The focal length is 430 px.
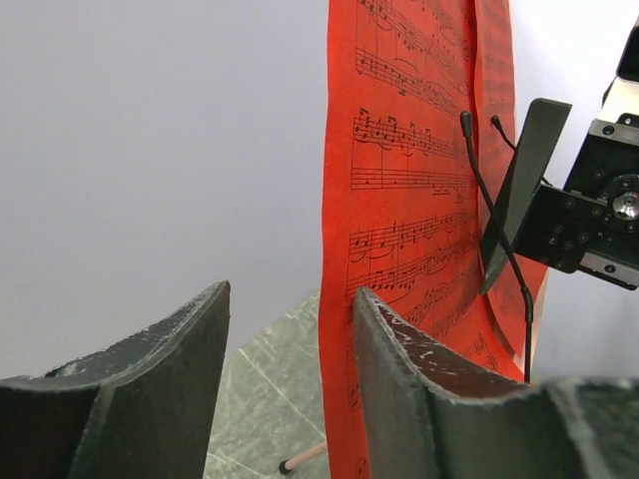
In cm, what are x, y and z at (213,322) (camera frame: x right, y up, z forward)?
(-3.0, -2.3, 11.9)

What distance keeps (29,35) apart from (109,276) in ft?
1.092

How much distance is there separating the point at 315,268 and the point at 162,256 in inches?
19.47

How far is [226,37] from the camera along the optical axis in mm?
691

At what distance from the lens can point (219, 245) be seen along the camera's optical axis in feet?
2.675

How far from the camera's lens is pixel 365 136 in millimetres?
150

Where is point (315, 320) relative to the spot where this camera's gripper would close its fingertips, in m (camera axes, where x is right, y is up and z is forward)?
(-0.002, -0.181, 0.907)

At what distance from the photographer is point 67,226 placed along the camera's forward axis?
568mm

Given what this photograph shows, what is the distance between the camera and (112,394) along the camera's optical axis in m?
0.059

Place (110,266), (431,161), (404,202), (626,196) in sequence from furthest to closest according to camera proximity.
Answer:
(110,266) > (626,196) > (431,161) > (404,202)

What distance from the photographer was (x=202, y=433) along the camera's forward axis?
0.364ft

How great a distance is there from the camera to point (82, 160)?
560mm

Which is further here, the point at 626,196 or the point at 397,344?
the point at 626,196

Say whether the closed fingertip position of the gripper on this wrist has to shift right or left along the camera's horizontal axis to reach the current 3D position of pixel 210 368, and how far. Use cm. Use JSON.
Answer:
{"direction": "left", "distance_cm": 2.0}

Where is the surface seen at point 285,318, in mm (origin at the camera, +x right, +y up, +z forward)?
(-85, -196, 1062)

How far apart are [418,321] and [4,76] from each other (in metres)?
0.531

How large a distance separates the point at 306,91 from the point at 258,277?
0.409 meters

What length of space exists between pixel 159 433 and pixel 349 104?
0.111 m

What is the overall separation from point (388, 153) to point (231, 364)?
0.838 meters

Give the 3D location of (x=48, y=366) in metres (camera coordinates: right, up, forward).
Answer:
(-0.390, -0.183, 0.603)

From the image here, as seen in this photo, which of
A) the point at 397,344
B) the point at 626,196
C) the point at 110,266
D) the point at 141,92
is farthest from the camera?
the point at 110,266

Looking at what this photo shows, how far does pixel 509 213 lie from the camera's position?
249 mm

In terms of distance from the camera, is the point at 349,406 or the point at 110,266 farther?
the point at 110,266

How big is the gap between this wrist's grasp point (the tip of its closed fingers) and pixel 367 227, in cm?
3.5

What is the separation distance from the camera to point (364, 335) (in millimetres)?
116

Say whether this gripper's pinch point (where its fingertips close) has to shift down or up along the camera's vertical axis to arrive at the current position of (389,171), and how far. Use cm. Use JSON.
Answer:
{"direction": "up", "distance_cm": 4.4}
